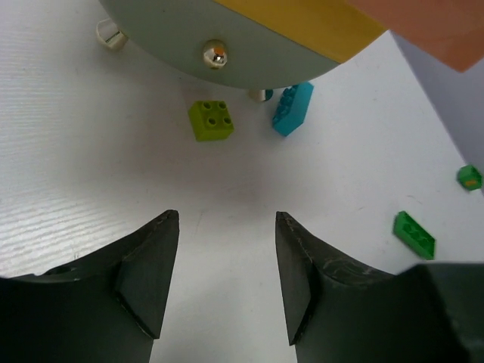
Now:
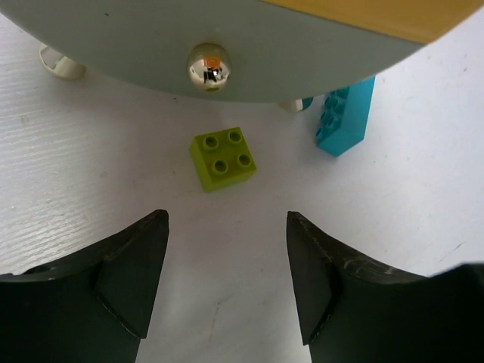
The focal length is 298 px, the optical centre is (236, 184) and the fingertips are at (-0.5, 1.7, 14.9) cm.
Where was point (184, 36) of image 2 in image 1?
[204, 33]
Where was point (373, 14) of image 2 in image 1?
[312, 41]
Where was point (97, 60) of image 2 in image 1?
[145, 38]
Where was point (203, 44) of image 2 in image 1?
[213, 39]
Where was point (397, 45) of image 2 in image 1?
[325, 61]
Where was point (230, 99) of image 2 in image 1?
[220, 83]
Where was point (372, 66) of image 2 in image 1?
[310, 72]
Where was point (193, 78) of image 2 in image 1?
[205, 59]
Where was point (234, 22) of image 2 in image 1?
[234, 30]
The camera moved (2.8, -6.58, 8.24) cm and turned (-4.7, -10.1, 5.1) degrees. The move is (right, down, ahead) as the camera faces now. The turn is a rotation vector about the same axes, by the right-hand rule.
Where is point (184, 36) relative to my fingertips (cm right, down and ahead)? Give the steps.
Same point in image 1: (204, 33)
Lens distortion: small
Without the rotation = (204, 33) rotated by (4.7, 10.1, -5.1) degrees = (241, 3)
Parallax in x = 241 - 184 = 57 px
Pixels from centre = 241 - 236 = 5 px
Depth = (focal length * move right - pixels from centre * move ahead) / parallax = (298 * 2.8 - 5 * 8.24) / 57 = (834.4 - 41.2) / 57 = 793.2 / 57 = 13.9 cm
Right of the camera = (x - centre x) * depth / focal length = (184 - 236) * 13.9 / 298 = -2.4 cm
Down from the camera = (y - centre y) * depth / focal length = (36 - 184) * 13.9 / 298 = -6.9 cm
Offset = (right, down, depth) - fingertips = (-2.4, -6.9, 13.9) - (-0.5, 1.7, 14.9) = (-1.9, -8.6, -1.0) cm
Would closing now pinch that exact spot? no
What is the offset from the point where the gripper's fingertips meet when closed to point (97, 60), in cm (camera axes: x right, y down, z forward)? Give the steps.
Same point in image 1: (145, 38)
Lens distortion: small
Without the rotation = (145, 38) rotated by (4.7, 10.1, -5.1) degrees = (184, 20)
Parallax in x = 184 - 97 = 87 px
Pixels from centre = 184 - 236 = -52 px
Depth = (focal length * move right - pixels from centre * move ahead) / parallax = (298 * 2.8 - (-52) * 8.24) / 87 = (834.4 - (-428.48)) / 87 = 1262.88 / 87 = 14.5 cm
Right of the camera = (x - centre x) * depth / focal length = (97 - 236) * 14.5 / 298 = -6.8 cm
Down from the camera = (y - centre y) * depth / focal length = (60 - 184) * 14.5 / 298 = -6.0 cm
Offset = (right, down, depth) - fingertips = (-6.8, -6.0, 14.5) - (-0.5, 1.7, 14.9) = (-6.3, -7.7, -0.4) cm
Would closing now pinch that exact spot? no
